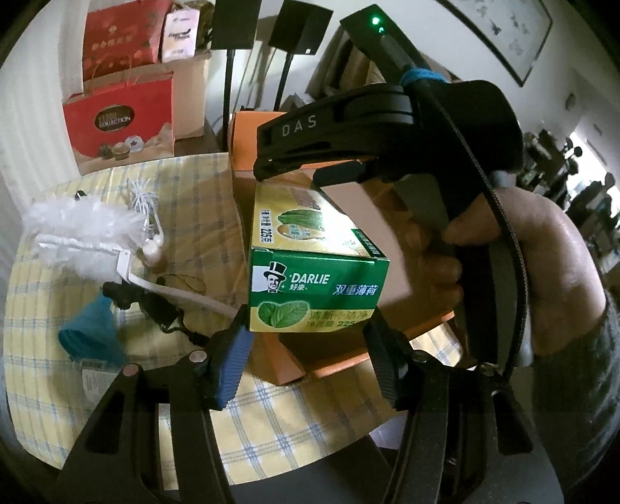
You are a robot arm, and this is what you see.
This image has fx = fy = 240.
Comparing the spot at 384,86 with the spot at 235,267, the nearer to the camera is the spot at 384,86.
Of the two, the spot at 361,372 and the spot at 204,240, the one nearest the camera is the spot at 361,372.
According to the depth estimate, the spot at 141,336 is 17 centimeters from the camera.
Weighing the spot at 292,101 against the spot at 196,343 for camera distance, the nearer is the spot at 196,343.
